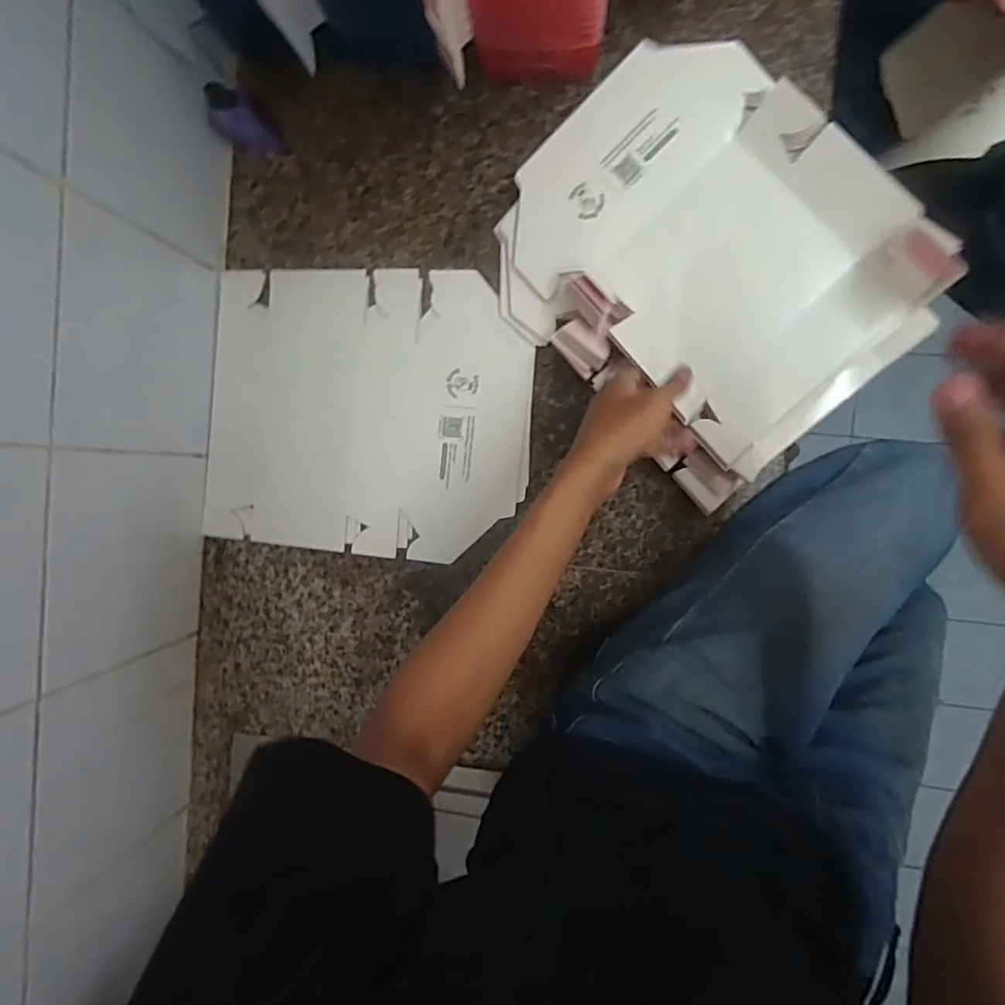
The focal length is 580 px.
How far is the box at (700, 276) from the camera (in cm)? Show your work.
Edges: (571, 114), (850, 397)
Real size ≈ 36.9 cm
Apparent size = √((850 − 571)² + (397 − 114)²) = 397 px
Distance from the camera = focal length × real size / apparent size = 580 × 36.9 / 397 = 53.9 cm
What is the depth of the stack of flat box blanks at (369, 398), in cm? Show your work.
Edges: (210, 415), (530, 415)
Real size ≈ 34.1 cm
Apparent size = 530 − 210 = 320 px
Distance from the camera = focal length × real size / apparent size = 580 × 34.1 / 320 = 61.8 cm
